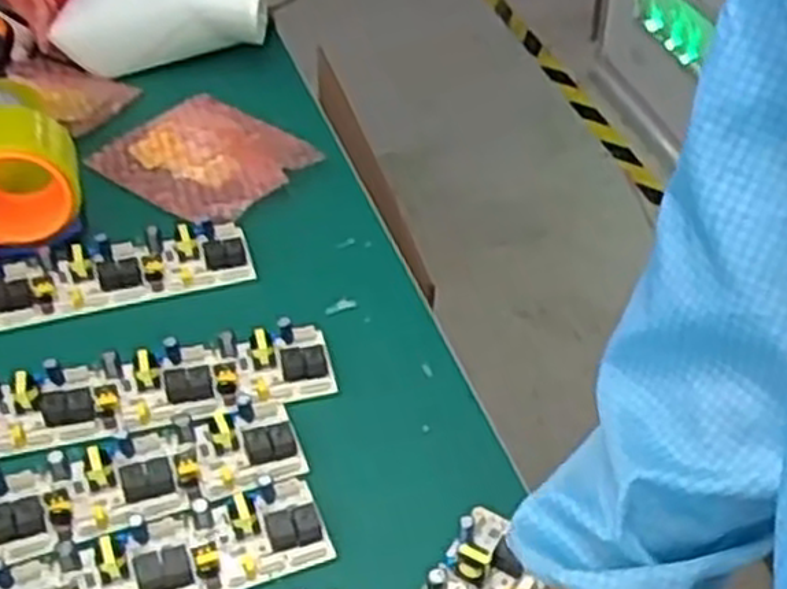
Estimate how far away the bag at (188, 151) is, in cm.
89.8
